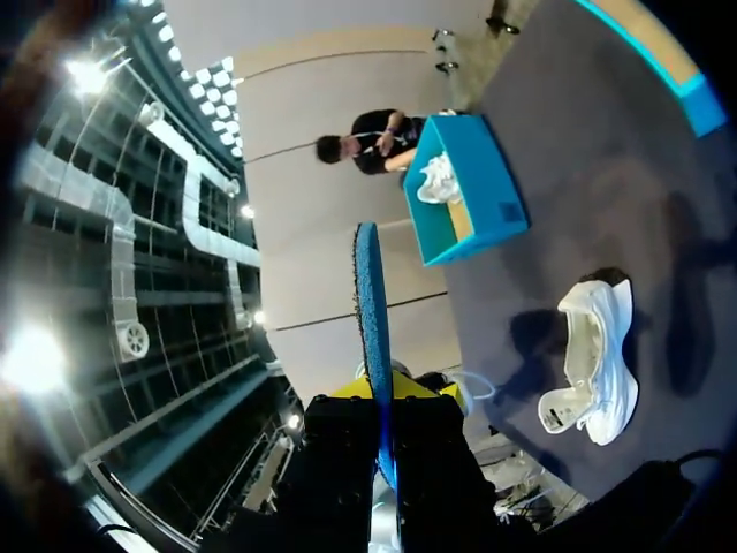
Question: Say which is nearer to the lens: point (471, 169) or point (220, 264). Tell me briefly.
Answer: Between point (471, 169) and point (220, 264), the one closer to the camera is point (471, 169).

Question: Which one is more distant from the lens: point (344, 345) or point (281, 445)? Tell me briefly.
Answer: Of point (344, 345) and point (281, 445), the camera is farther from point (281, 445).

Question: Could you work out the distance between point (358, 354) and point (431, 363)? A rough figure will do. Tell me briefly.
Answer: distance from point (358, 354) to point (431, 363) is roughly 2 ft

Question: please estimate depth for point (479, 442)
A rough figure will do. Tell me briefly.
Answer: In this image, the depth of point (479, 442) is roughly 3 ft.

